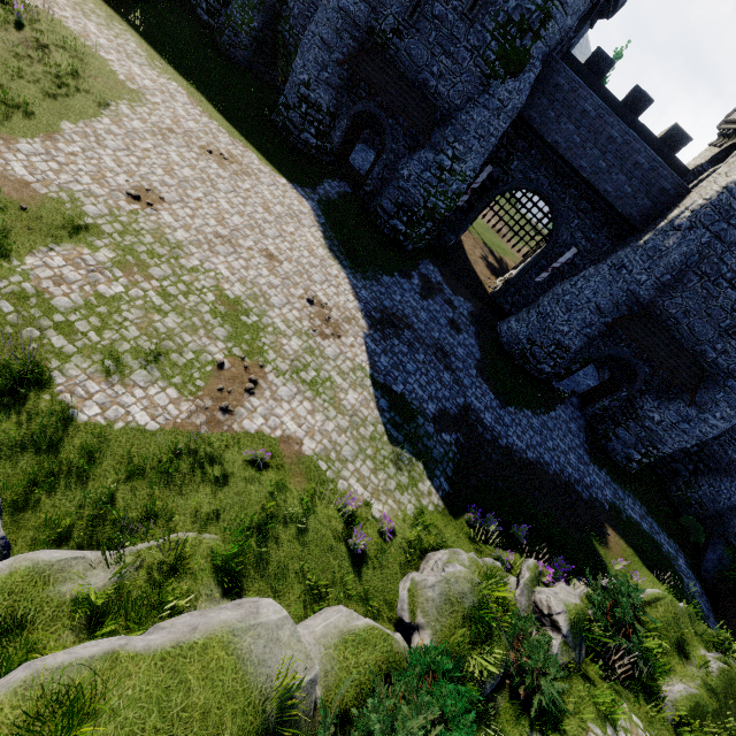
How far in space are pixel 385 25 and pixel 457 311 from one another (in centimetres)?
1477

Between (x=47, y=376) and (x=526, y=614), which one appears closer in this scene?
(x=47, y=376)

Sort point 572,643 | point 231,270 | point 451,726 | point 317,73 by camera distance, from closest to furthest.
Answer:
1. point 451,726
2. point 572,643
3. point 231,270
4. point 317,73

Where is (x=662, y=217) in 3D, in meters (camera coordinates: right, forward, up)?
(15.10, 18.84, 7.68)

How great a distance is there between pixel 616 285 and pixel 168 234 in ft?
67.2

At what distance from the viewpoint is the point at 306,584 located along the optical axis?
8.52m

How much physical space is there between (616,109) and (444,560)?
2546 centimetres

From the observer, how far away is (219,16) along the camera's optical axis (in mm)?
24656

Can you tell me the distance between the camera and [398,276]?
20.5 meters

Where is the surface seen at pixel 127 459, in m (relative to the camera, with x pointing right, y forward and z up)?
(-5.51, 8.41, -2.09)

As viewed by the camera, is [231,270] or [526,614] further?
[231,270]

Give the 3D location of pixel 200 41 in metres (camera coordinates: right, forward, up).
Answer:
(-10.27, 22.58, 20.00)

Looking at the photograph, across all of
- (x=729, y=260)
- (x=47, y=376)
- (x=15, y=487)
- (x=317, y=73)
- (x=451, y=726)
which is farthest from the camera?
(x=317, y=73)

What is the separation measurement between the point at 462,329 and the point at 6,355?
1878cm

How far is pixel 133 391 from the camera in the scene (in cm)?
930

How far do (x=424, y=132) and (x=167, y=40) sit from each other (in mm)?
15172

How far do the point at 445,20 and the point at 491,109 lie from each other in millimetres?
4425

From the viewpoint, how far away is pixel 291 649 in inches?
221

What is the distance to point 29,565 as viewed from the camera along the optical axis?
19.0 feet

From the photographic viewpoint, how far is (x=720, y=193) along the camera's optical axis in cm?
1598

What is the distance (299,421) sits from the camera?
1143cm

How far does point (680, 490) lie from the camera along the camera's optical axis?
23.6 meters
